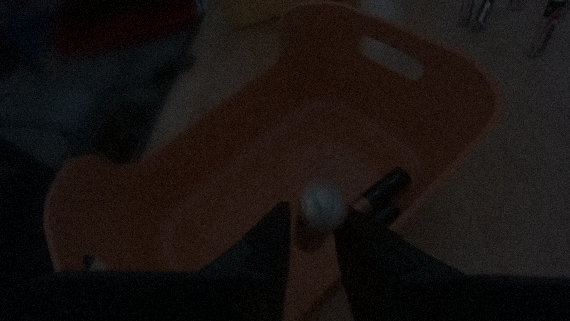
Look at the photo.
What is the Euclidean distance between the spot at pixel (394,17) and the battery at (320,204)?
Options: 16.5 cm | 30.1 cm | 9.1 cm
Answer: 30.1 cm
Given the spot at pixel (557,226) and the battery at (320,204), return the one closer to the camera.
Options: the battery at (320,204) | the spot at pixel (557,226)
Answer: the battery at (320,204)
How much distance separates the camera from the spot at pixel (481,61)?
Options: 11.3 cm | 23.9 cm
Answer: 23.9 cm
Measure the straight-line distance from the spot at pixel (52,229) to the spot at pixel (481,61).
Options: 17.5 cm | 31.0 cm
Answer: 31.0 cm
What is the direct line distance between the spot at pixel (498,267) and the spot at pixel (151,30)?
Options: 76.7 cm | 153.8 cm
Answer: 153.8 cm
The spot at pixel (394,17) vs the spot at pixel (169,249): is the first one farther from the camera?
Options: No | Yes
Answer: Yes
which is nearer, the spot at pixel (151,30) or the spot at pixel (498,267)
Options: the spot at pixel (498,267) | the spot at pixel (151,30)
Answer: the spot at pixel (498,267)
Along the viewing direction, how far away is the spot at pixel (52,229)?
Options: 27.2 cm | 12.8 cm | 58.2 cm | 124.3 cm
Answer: 12.8 cm
